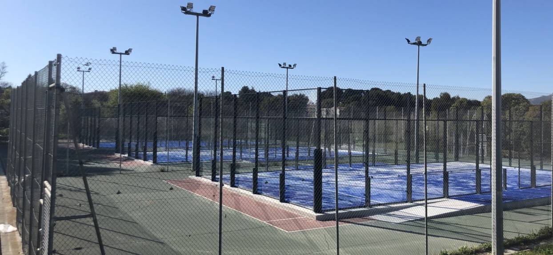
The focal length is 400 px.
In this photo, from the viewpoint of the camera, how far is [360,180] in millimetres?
15617

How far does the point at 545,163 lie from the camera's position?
1898 centimetres

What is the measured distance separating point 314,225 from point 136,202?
508cm

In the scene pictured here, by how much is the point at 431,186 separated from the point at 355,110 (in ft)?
19.4

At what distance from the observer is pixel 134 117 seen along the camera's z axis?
1019 inches

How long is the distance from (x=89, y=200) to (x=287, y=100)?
11.6 m

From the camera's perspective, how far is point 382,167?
65.9 ft

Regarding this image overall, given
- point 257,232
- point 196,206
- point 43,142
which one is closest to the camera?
point 43,142

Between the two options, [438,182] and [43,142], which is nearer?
[43,142]

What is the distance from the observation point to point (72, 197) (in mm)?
11086

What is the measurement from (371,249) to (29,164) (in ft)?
20.0

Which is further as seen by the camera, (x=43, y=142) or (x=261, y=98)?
(x=261, y=98)

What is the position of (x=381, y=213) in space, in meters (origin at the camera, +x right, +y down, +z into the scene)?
(2.56, 2.10, 9.83)

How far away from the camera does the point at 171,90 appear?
924 cm

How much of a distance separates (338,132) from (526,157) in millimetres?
9505

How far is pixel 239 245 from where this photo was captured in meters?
7.11

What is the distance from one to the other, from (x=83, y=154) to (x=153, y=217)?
52.8 feet

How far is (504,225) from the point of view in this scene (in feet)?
29.3

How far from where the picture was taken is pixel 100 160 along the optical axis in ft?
61.7

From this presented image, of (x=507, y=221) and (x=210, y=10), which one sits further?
(x=210, y=10)

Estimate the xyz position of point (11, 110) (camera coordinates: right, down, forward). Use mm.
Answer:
(-7556, -481, 11484)

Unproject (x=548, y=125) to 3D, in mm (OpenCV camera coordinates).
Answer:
(10786, -71, 15992)

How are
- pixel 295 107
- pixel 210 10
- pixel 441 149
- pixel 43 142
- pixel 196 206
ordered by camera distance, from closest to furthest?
pixel 43 142, pixel 196 206, pixel 295 107, pixel 210 10, pixel 441 149
